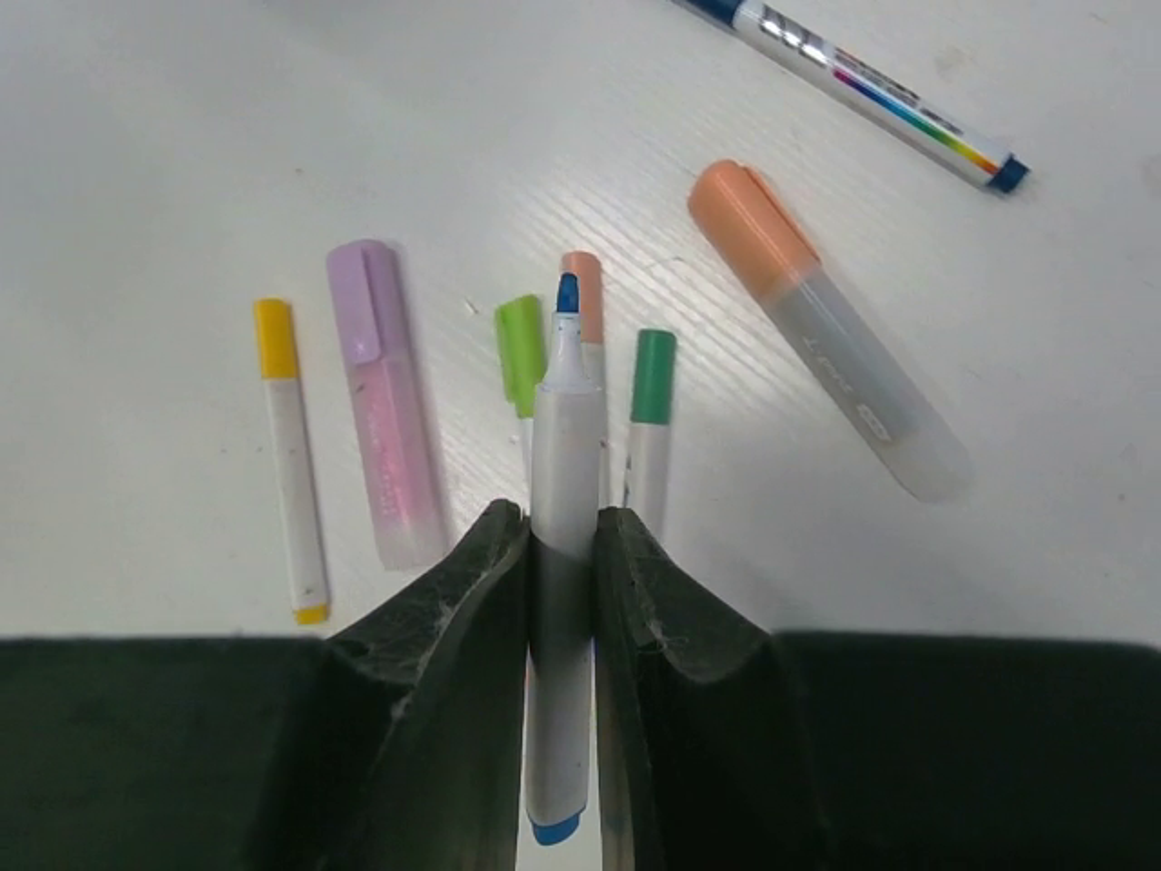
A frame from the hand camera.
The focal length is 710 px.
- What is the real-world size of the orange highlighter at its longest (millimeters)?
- around 123 mm
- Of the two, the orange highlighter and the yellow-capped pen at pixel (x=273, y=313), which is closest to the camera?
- the orange highlighter
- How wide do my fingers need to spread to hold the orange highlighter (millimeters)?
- around 22 mm
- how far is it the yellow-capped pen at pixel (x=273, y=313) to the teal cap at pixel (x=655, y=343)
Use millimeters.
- around 146 mm
